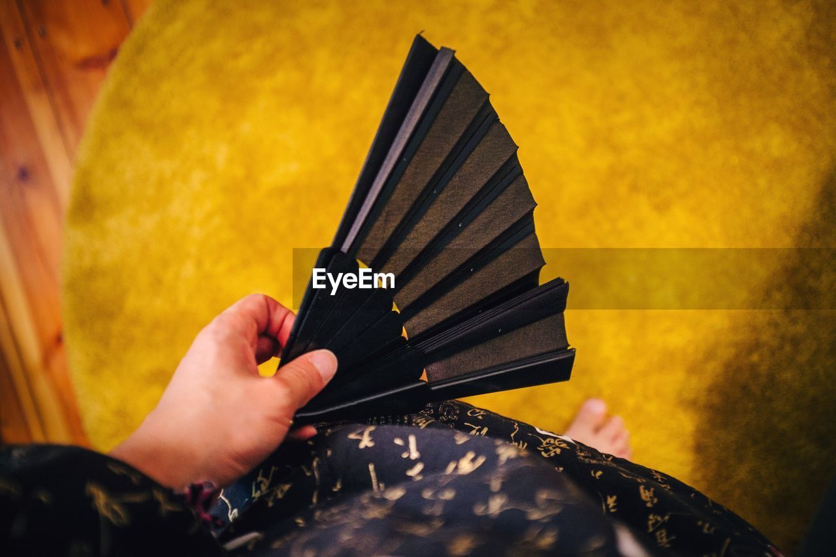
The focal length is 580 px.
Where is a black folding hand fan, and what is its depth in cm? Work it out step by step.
Pixel: (434, 260)
Endpoints: (417, 407), (454, 56)
Size in the image = sqrt((454 - 417)^2 + (407 - 56)^2) = 353 px
Real size: about 19.0 cm
Depth = focal length * real size / size in the image = 580 * 19.0 / 353 = 31.2 cm
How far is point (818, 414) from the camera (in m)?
0.42
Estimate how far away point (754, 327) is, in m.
0.43
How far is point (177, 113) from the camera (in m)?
0.48
